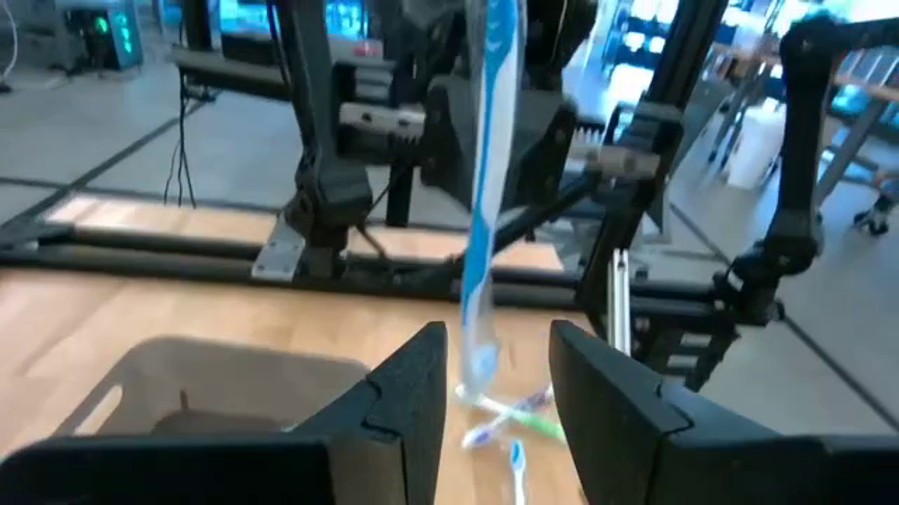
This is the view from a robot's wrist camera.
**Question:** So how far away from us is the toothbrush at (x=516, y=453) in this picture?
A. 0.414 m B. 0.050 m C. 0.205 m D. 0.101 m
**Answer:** A.

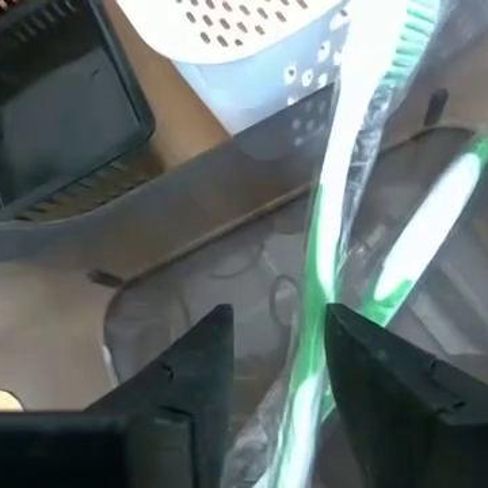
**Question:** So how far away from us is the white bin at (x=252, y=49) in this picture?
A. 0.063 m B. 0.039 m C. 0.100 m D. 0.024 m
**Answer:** C.

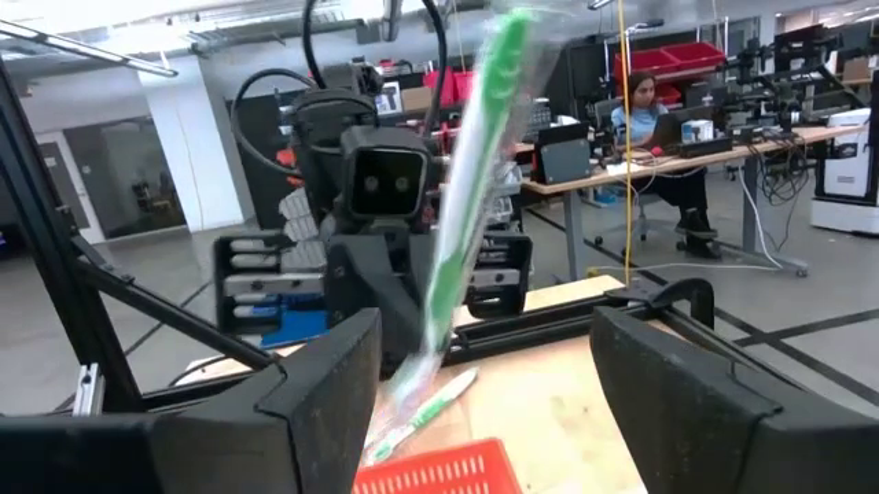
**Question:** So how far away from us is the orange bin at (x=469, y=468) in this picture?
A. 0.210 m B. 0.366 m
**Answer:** B.

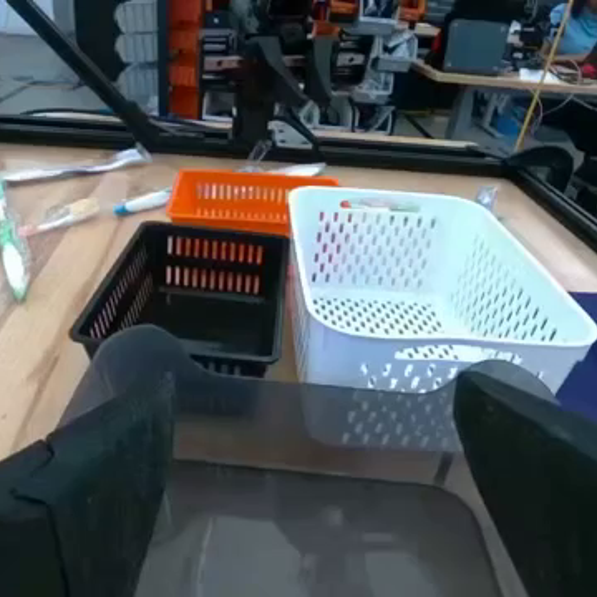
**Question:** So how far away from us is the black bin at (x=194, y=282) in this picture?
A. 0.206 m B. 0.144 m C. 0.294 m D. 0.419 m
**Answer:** D.

